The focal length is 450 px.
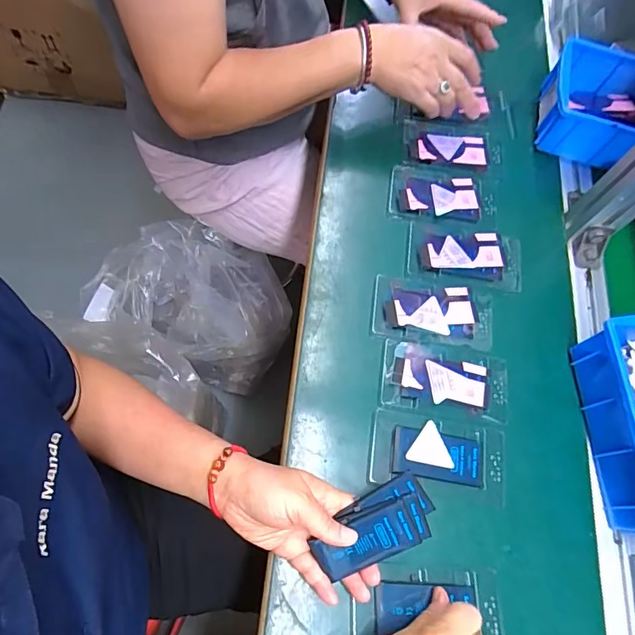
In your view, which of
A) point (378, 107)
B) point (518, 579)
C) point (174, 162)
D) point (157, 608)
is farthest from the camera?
point (174, 162)

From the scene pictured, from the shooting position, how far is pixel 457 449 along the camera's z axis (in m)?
0.440

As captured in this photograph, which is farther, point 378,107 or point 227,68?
point 378,107

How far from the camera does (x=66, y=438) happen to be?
27.6 centimetres

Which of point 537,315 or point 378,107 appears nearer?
point 537,315

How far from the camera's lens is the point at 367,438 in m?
0.437

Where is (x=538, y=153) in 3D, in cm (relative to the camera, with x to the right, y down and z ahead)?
(28.0, -20.7, 63.3)

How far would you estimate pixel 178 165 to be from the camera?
0.730m

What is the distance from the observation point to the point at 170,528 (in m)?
0.457

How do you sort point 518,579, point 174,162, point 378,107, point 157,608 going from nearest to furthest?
point 518,579 < point 157,608 < point 378,107 < point 174,162

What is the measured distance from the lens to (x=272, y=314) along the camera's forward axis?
3.006 feet

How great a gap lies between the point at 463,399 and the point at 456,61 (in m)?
0.385

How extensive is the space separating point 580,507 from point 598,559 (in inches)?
1.82

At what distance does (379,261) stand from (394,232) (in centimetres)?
4.7

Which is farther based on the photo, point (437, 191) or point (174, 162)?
point (174, 162)

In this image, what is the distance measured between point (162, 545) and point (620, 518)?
450 mm

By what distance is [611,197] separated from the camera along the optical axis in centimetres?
52.3

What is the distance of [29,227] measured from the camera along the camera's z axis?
5.431ft

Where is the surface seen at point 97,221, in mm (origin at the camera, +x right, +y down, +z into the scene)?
(-835, -360, 1662)

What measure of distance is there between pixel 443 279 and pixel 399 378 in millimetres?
133

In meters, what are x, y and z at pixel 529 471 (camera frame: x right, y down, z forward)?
(0.203, 0.151, 0.445)

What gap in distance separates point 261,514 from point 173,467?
0.088 meters

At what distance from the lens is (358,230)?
54.7 cm
